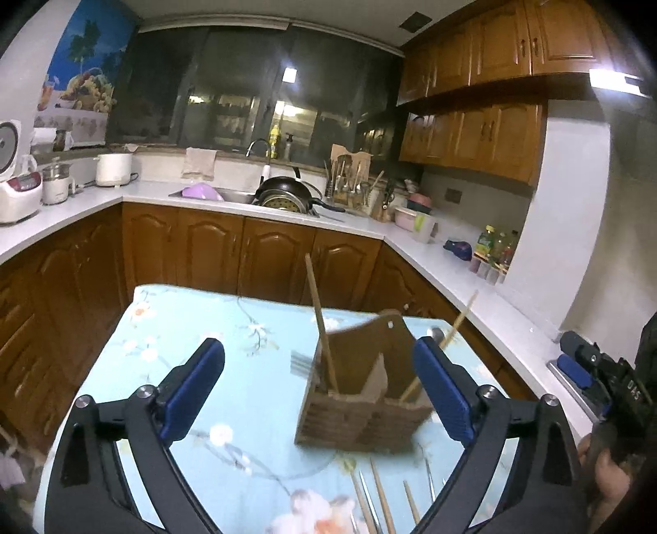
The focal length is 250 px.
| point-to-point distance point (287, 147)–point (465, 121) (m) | 1.149 |
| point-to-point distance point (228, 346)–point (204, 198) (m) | 1.067 |
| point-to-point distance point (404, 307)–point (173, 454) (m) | 0.959 |
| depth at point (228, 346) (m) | 0.402 |
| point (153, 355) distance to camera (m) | 0.327 |
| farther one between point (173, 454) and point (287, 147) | point (287, 147) |
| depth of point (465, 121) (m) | 1.005 |
